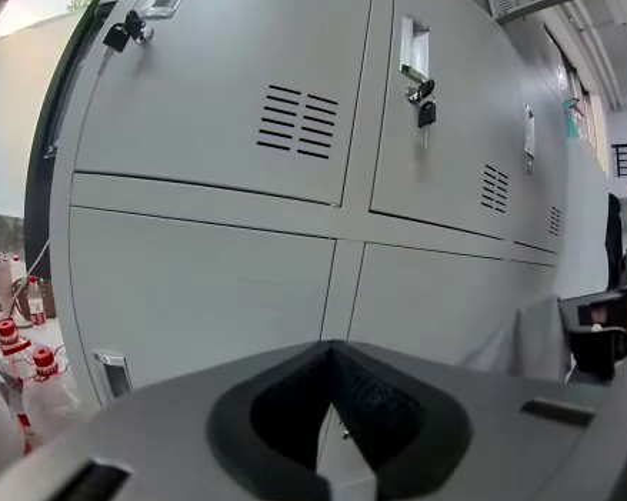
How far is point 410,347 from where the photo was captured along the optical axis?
0.248 meters

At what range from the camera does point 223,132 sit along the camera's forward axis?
161mm

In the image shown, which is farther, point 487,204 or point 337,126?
point 487,204

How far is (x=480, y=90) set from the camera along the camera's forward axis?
21.4 cm

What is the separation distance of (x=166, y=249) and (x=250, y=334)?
0.353 ft

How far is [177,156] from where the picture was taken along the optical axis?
0.155 meters

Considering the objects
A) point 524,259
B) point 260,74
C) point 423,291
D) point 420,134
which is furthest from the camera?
point 524,259

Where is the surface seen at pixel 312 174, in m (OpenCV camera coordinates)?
(-0.002, -0.067, 0.184)

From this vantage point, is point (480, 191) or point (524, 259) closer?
point (480, 191)

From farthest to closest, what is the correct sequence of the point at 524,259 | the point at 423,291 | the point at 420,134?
the point at 524,259 → the point at 423,291 → the point at 420,134

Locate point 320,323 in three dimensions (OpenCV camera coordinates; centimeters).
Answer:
(0.7, 7.3, 21.1)

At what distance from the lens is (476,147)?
0.225m

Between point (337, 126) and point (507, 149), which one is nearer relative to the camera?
point (337, 126)

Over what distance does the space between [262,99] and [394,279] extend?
221 millimetres

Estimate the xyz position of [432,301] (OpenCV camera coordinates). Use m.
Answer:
(0.148, 0.066, 0.244)

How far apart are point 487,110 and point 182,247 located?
421 mm

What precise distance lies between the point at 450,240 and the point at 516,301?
255 mm

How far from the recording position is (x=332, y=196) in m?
0.192

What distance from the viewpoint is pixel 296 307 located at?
20.2cm

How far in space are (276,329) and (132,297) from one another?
137mm

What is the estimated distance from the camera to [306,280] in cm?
20.0

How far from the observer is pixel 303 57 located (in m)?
0.161

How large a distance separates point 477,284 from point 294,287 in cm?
26.5
